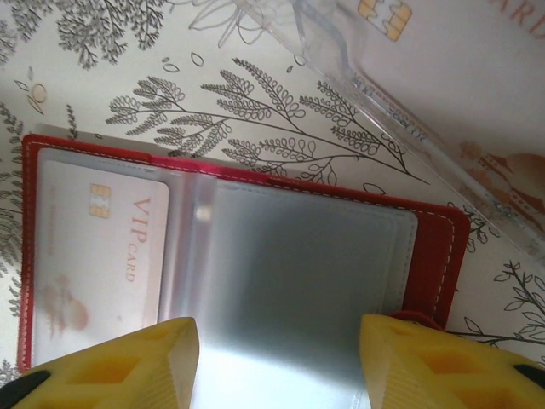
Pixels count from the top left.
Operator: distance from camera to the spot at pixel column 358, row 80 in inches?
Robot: roughly 3.7 inches
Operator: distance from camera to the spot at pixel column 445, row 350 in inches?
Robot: roughly 2.8 inches
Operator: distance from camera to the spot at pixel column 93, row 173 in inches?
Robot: roughly 4.7 inches
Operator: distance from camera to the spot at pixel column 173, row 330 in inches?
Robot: roughly 3.2 inches
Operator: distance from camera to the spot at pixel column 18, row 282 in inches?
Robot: roughly 5.8 inches
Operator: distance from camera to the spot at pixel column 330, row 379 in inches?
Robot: roughly 4.2 inches
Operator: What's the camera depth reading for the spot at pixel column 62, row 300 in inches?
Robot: roughly 5.0 inches
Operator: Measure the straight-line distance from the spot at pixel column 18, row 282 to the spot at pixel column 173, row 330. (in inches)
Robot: roughly 4.4 inches
